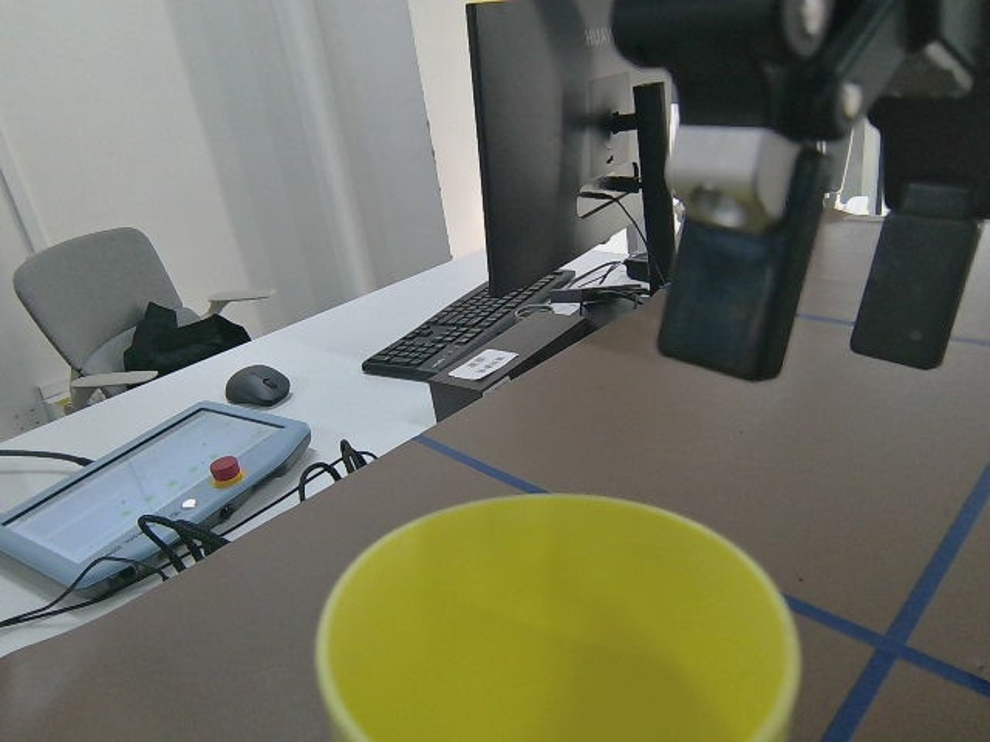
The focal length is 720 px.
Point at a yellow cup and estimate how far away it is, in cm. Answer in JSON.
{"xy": [531, 617], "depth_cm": 14.0}
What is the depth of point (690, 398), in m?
0.64
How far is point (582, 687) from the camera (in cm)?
13.8
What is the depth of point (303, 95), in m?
2.10
